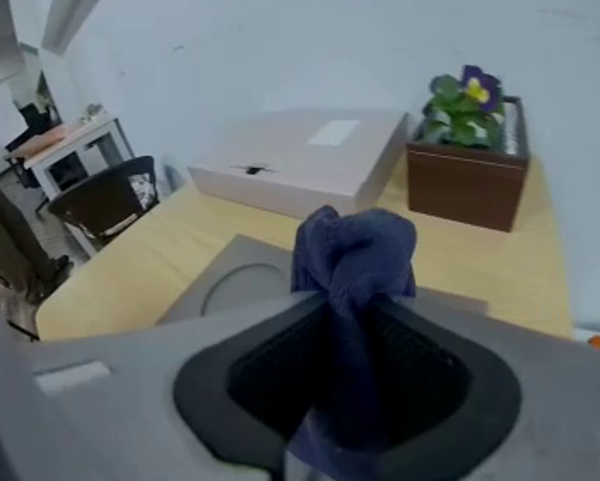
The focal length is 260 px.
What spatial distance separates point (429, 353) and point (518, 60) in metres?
0.406

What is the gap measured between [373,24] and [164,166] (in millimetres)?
1245

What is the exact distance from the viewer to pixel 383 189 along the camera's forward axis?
33.9 cm

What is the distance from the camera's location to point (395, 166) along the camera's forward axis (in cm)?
36.8

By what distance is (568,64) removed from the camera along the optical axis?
174mm

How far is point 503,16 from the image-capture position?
18.7cm

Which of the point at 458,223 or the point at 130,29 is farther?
the point at 130,29

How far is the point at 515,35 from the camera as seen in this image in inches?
7.69

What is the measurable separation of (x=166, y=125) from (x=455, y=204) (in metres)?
1.104

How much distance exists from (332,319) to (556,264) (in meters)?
0.251

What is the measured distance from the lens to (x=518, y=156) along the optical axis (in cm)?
17.3

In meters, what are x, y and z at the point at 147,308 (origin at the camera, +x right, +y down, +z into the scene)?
(-0.182, 0.087, 0.308)

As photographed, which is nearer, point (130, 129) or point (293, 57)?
point (293, 57)

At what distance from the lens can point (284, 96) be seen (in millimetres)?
519

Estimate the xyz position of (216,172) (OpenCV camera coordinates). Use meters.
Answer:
(-0.131, -0.100, 0.389)

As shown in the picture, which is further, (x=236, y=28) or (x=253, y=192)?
(x=236, y=28)

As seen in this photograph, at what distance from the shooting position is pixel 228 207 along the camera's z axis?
414 mm

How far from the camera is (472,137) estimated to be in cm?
20.0

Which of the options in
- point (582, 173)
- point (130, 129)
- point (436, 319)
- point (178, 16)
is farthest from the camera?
point (130, 129)

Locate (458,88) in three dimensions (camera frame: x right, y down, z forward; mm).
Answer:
(159, -149, 196)

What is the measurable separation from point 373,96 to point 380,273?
1.356ft

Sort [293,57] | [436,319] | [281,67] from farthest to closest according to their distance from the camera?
[281,67] → [293,57] → [436,319]

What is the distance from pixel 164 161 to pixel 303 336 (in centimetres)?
136.6
